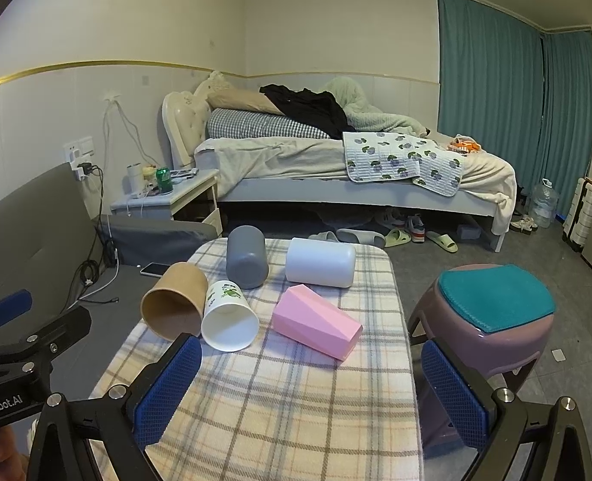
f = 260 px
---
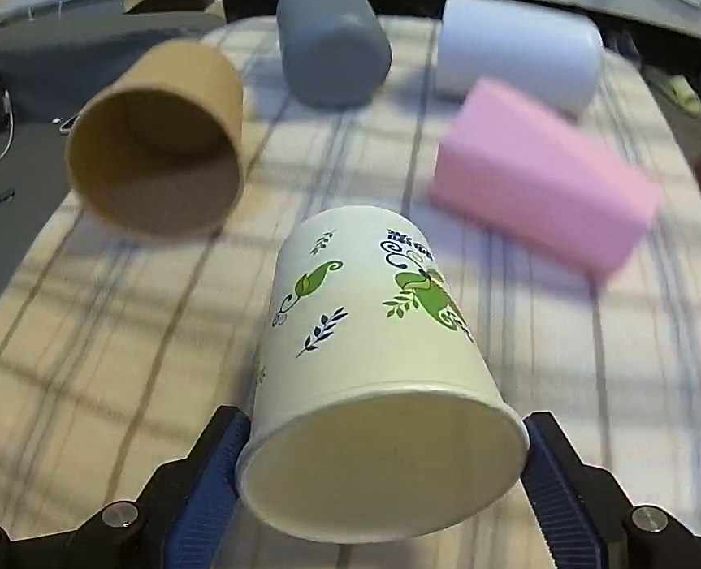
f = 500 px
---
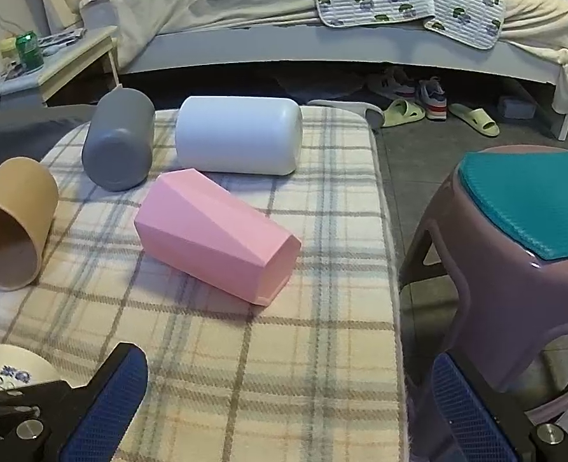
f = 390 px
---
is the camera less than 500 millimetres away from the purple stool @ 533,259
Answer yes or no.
yes
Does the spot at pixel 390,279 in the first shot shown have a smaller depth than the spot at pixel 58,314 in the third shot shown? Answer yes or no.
no
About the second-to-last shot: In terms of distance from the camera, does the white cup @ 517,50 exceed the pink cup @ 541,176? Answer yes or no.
yes
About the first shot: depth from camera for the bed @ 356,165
approx. 1348 millimetres
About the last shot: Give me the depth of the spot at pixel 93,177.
approx. 343 millimetres
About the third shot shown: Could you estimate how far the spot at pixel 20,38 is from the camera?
approx. 797 millimetres
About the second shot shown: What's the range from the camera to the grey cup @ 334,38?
approx. 277 millimetres
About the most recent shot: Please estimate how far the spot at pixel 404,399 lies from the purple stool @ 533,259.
approx. 233 millimetres
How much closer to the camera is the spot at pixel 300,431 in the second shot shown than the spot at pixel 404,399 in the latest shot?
107 millimetres
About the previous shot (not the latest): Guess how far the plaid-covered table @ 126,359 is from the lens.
approx. 206 millimetres
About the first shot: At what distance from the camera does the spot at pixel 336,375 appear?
approx. 275 millimetres
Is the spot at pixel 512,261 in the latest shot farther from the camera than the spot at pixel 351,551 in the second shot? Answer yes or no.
yes
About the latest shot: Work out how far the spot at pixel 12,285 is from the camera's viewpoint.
approx. 270 millimetres
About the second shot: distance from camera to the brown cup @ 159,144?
approx. 287 millimetres
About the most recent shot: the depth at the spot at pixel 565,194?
approx. 392 millimetres
